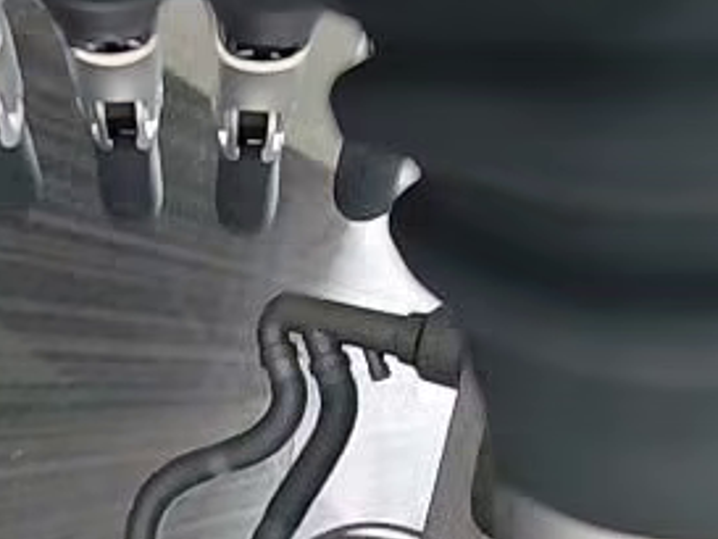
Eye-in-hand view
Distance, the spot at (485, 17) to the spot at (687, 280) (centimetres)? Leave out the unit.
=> 2.5
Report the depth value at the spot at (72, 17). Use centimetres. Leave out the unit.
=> 13.9
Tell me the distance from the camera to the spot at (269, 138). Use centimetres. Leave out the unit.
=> 17.0
